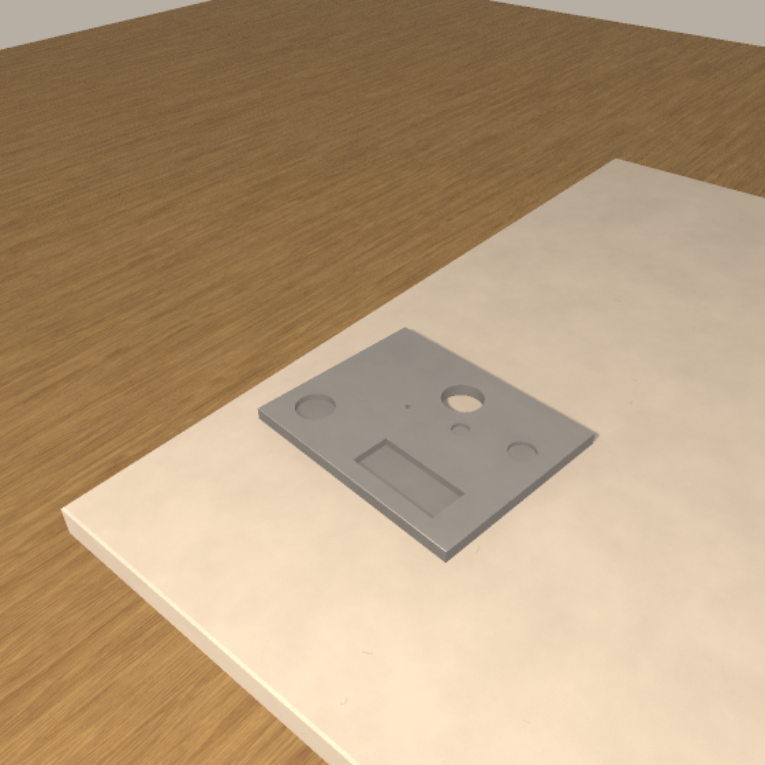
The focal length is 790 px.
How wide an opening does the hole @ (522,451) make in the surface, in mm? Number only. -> 23
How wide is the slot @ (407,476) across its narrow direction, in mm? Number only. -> 35
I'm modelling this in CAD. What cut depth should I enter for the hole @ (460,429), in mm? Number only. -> 4
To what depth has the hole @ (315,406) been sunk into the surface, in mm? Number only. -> 6
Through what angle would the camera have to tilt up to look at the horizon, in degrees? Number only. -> 38
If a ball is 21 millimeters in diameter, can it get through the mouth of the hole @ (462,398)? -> Yes
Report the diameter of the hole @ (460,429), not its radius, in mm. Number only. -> 15
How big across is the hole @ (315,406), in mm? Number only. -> 34
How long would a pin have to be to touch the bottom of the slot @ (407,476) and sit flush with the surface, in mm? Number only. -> 7
